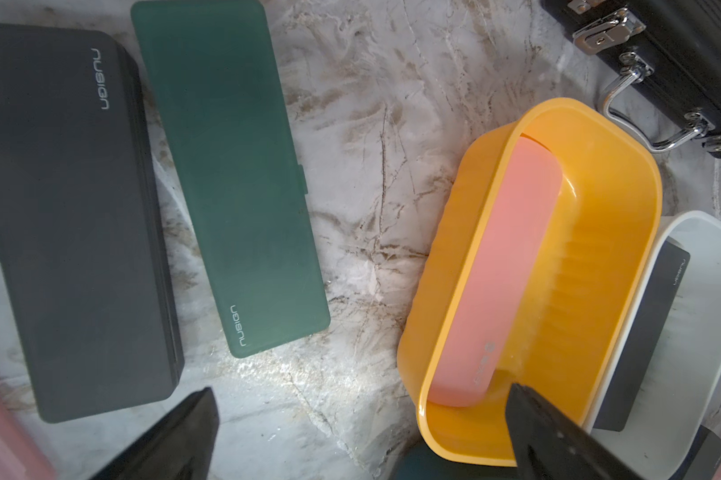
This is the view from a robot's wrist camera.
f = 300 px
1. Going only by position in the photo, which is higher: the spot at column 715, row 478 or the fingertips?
The fingertips.
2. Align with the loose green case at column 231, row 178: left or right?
Left.
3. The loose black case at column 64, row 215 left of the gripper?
Yes.
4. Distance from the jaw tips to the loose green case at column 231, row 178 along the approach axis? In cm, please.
11 cm.
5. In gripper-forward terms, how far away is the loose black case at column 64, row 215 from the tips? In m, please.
0.08 m.
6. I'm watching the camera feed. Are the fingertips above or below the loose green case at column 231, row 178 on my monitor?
Below.
